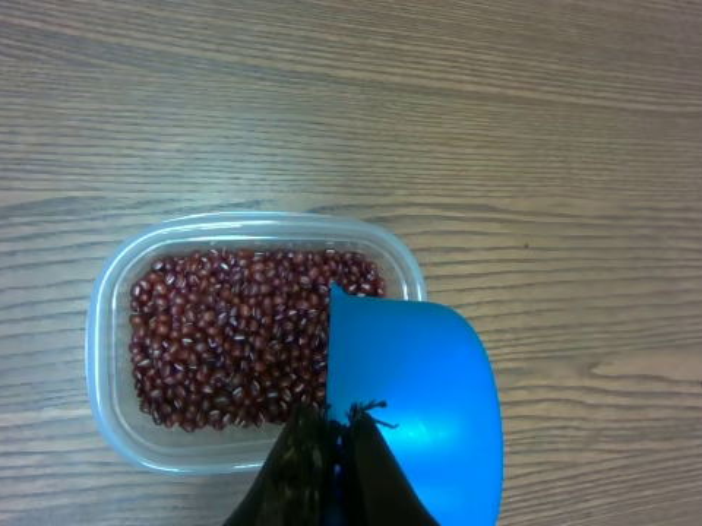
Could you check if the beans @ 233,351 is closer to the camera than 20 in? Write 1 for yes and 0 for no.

1

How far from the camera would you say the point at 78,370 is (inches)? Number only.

10.4

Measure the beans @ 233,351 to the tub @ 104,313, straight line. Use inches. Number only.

2.5

